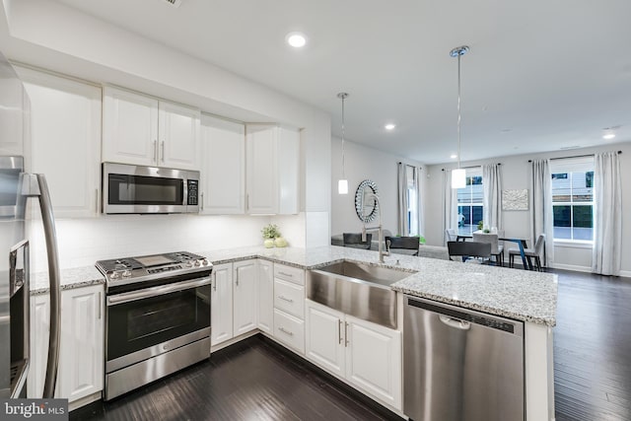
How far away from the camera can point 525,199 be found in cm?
680

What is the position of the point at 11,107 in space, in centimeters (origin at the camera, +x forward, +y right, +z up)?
(73, -81, 27)

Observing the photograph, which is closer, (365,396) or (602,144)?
(365,396)

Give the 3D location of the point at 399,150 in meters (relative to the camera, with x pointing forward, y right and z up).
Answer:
(6.46, 1.99, 1.42)

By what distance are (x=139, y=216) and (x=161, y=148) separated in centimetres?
77

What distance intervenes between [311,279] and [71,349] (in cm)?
176

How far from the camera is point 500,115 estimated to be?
12.9 feet

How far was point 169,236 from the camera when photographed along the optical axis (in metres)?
2.94

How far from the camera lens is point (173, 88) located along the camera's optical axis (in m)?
2.32

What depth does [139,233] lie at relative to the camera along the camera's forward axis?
2742 mm

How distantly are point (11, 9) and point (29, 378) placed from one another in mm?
2076

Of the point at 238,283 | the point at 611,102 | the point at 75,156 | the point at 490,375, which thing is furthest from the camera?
the point at 611,102

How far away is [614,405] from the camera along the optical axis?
2000mm

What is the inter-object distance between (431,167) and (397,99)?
19.1 feet

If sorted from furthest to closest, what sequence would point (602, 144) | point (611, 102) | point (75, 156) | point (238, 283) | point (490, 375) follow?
point (602, 144) → point (611, 102) → point (238, 283) → point (75, 156) → point (490, 375)

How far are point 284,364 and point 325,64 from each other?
2808 mm

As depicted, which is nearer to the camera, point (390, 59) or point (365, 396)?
point (365, 396)

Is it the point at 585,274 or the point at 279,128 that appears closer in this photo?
the point at 279,128

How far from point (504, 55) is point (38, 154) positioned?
3758 mm

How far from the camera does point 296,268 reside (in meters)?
2.58

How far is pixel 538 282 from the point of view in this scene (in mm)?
1872

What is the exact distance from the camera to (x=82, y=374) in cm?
192

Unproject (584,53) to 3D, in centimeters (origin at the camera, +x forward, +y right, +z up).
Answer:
(234, 230, 134)
